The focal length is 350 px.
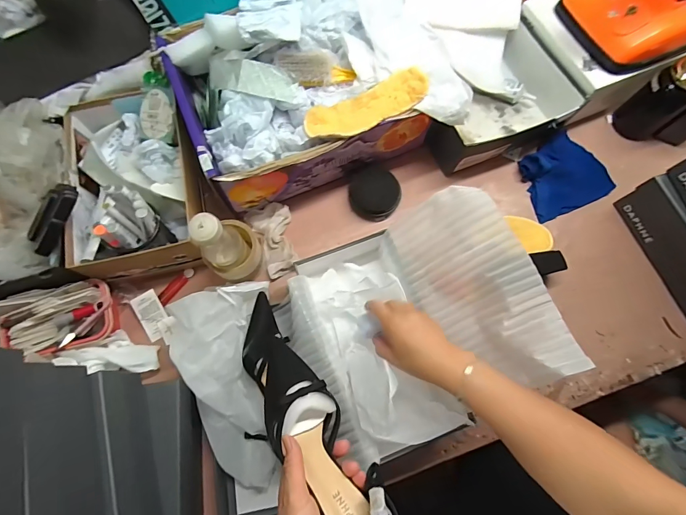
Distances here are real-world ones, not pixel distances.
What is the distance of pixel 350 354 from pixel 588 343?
406 mm

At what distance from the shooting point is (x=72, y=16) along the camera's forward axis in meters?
0.475

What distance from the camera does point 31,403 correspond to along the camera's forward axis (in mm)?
286

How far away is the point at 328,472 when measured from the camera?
0.360 m

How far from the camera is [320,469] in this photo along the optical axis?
360 millimetres

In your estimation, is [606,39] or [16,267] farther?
[606,39]

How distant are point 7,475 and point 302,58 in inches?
23.65

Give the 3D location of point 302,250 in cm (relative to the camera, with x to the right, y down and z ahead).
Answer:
(-7.4, -1.2, 62.0)

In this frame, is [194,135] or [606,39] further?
[606,39]

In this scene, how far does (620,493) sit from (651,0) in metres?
0.711

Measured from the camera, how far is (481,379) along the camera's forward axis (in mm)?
388

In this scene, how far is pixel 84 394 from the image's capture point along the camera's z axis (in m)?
0.359

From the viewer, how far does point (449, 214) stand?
0.487m

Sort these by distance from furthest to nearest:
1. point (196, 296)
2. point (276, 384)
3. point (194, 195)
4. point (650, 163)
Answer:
point (650, 163)
point (194, 195)
point (196, 296)
point (276, 384)

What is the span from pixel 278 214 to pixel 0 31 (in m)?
0.498

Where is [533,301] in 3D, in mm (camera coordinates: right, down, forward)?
(222, 52, 430)

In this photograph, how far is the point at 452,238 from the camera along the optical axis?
19.23 inches

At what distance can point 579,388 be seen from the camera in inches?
22.91

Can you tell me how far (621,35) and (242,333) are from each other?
0.762 metres

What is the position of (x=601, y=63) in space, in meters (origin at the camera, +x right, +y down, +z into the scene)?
(0.433, -0.326, 0.619)

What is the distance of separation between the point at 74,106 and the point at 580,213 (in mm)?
906

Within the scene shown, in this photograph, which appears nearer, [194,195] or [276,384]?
[276,384]

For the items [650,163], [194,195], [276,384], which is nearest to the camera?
[276,384]
